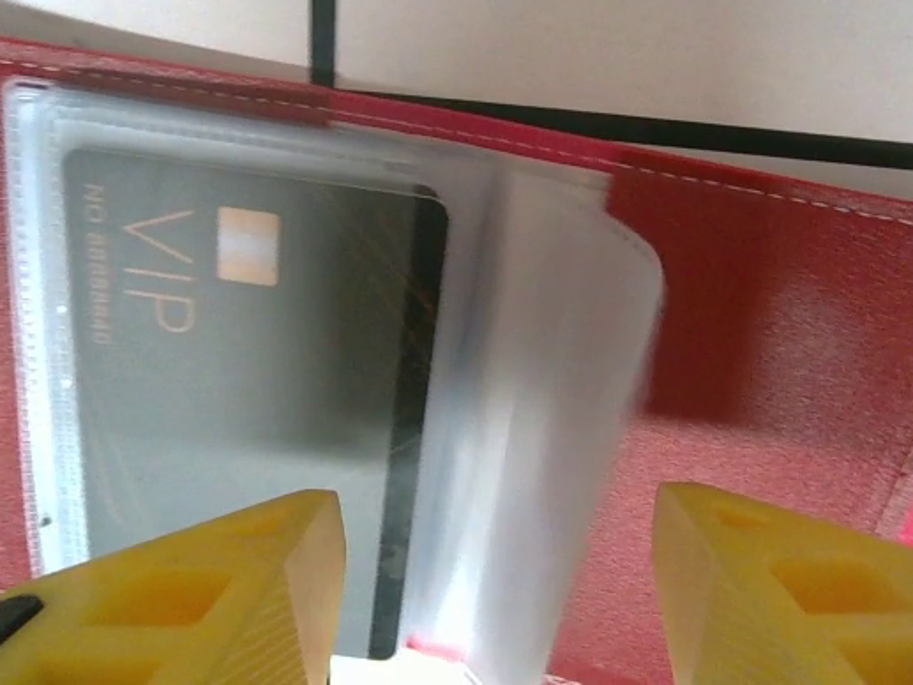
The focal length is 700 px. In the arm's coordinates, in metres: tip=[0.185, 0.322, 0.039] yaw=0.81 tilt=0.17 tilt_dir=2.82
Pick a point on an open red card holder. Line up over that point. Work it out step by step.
Open red card holder: at (800, 315)
Spot straight below the gripper: (504, 437)
Gap right in the picture ≈ 0.046 m
Gap up in the picture ≈ 0.021 m
Picture right, in the arm's axes = (cos(yaw), sin(yaw)) = (cos(0.81), sin(0.81)) = (0.689, 0.724)
Picture up, in the arm's axes = (-sin(yaw), cos(yaw)) = (-0.724, 0.689)
Move = gap right × picture right + gap up × picture up = 0.046 × (0.689, 0.724) + 0.021 × (-0.724, 0.689) = (0.016, 0.048) m
New position = tip + move = (0.185, 0.322) + (0.016, 0.048) = (0.201, 0.370) m
Distance to move = √(0.016² + 0.048²) = 0.051 m
Already lined up (within 0.02 m)? 0.051 ≥ 0.02, so no
